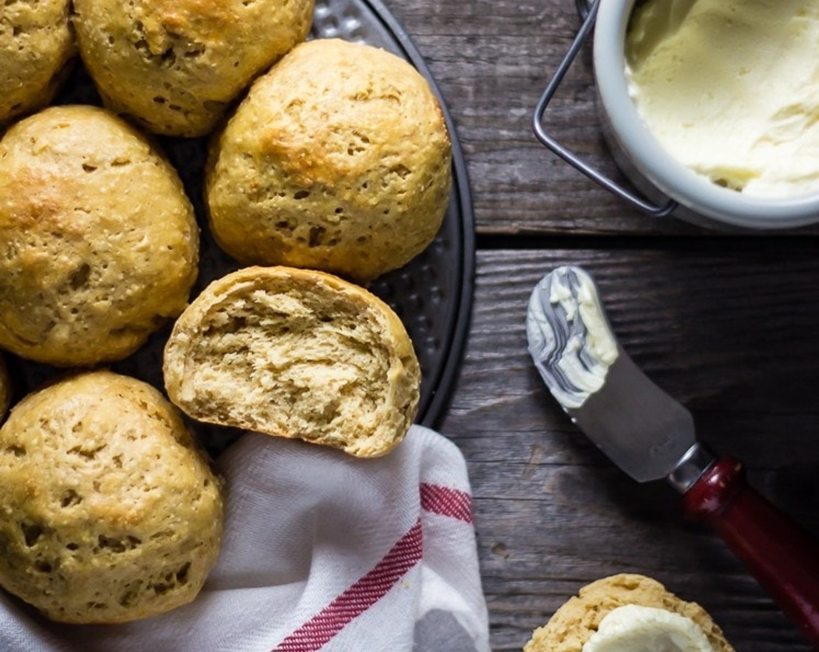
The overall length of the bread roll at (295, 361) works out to 70 millimetres.
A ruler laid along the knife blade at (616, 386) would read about 71 millimetres.
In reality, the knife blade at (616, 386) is 25 millimetres wide.
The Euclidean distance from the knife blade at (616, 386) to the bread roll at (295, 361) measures 103 millimetres.
